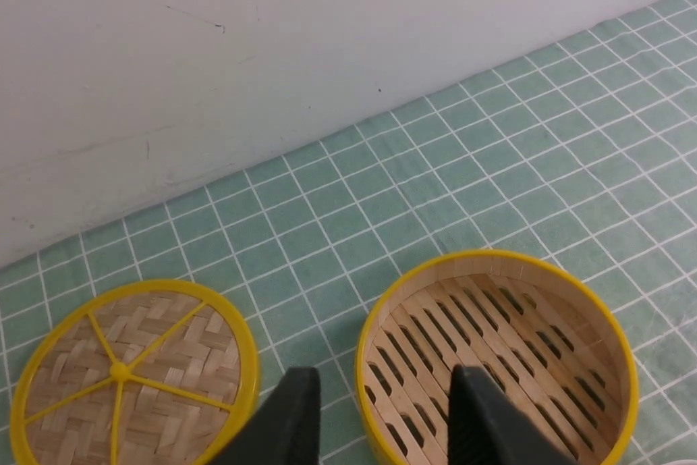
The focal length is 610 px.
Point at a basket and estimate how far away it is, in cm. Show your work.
Pixel: (137, 390)
Edge pixels: (18, 383), (258, 381)
Size in pixels = √((258 − 18)² + (383 − 381)²) = 240 px
Real size ≈ 22.4 cm
Depth = focal length × real size ÷ size in pixels = 610 × 22.4 ÷ 240 = 56.9 cm
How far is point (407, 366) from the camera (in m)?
0.545
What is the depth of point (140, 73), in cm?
56.7
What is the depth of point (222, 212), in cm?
69.3
